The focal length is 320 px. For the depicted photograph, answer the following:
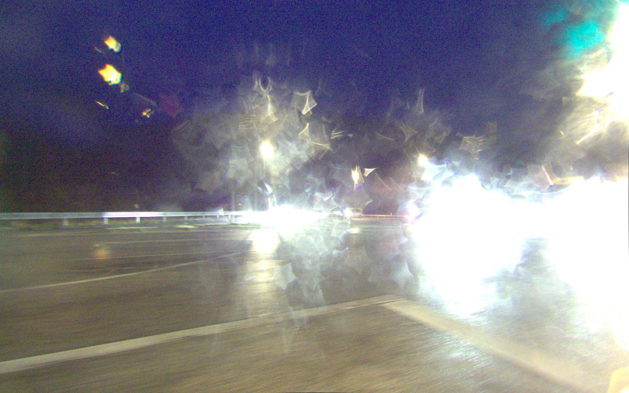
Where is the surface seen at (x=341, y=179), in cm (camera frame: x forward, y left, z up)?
(2444, -188, 142)

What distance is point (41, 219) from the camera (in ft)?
61.5

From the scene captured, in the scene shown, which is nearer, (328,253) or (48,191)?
(328,253)

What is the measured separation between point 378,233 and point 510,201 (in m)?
22.4

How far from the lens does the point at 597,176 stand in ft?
49.6

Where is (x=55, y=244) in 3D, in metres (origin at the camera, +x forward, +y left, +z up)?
(9.30, 7.53, -1.26)

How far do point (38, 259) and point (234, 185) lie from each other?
1176cm

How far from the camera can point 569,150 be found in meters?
15.7

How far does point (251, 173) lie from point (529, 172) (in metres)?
15.0

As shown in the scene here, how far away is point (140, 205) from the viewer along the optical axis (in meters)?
24.8

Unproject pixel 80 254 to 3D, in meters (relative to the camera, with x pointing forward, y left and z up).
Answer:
(7.81, 5.71, -1.29)

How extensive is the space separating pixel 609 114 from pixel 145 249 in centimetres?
1944

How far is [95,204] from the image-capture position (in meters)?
23.6

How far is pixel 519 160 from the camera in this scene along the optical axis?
55.4 feet

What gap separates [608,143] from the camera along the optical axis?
14695 millimetres

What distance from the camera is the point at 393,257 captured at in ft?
27.7

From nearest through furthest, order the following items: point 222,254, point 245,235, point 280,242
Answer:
point 222,254 → point 280,242 → point 245,235

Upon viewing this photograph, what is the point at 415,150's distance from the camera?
1315 inches

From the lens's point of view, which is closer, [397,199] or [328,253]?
[328,253]

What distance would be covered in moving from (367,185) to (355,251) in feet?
51.2

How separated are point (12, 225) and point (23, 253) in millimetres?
10580

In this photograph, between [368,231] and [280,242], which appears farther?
[368,231]

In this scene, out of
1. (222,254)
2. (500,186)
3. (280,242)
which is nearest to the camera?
(222,254)
